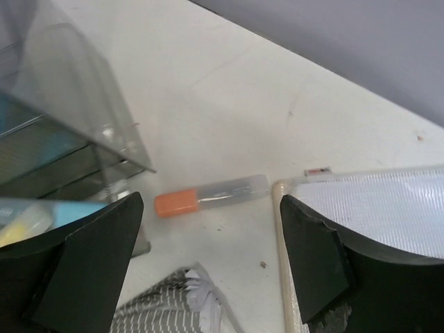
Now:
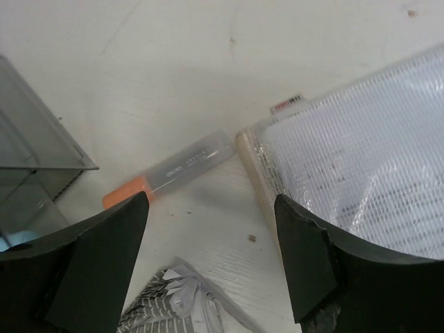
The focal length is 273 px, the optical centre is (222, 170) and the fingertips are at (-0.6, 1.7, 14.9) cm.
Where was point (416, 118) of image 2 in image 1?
[407, 211]
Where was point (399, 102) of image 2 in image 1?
[398, 196]
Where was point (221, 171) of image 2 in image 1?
[255, 205]
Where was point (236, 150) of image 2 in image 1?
[271, 194]
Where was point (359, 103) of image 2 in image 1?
[370, 188]
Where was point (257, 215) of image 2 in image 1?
[272, 248]
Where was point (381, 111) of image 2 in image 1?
[384, 199]
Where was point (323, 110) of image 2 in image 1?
[343, 185]
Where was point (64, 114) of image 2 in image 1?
[141, 121]
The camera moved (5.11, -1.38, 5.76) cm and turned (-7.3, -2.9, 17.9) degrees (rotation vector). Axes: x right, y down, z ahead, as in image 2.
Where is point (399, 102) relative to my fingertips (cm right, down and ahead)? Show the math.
Same point in image 1: (398, 196)
Lens distortion: small
Corrected for the turn = (398, 196) rotated by (7.3, 2.9, -17.9) degrees = (414, 102)
Parallax in x = 414 - 399 = 15 px
Pixels from centre = 414 - 222 = 192 px
Depth = (focal length * move right - pixels from centre * move ahead) / parallax = (273 * 5.11 - 192 * 5.76) / 15 = (1395.03 - 1105.92) / 15 = 289.11 / 15 = 19.3 cm
Right of the camera ~ 12.7 cm
Down from the camera ~ -4.9 cm
From the fingertips = (right, down, depth) - fingertips = (12.7, -4.9, 19.3) - (-0.6, 1.7, 14.9) = (13.3, -6.6, 4.4) cm
If I closed now, would that point be between the fingertips? no
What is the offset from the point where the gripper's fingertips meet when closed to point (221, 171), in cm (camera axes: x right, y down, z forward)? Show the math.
Same point in image 1: (255, 205)
Lens distortion: small
Corrected for the turn = (255, 205) rotated by (7.3, 2.9, -17.9) degrees = (273, 157)
Parallax in x = 273 - 221 = 52 px
Pixels from centre = 273 - 222 = 51 px
Depth = (focal length * move right - pixels from centre * move ahead) / parallax = (273 * 5.11 - 51 * 5.76) / 52 = (1395.03 - 293.76) / 52 = 1101.27 / 52 = 21.2 cm
Right of the camera = (x - centre x) * depth / focal length = (221 - 222) * 21.2 / 273 = -0.1 cm
Down from the camera = (y - centre y) * depth / focal length = (171 - 170) * 21.2 / 273 = 0.1 cm
From the fingertips = (right, down, depth) - fingertips = (-0.1, 0.1, 21.2) - (-0.6, 1.7, 14.9) = (0.5, -1.6, 6.3) cm
If I closed now, would that point be between the fingertips? no
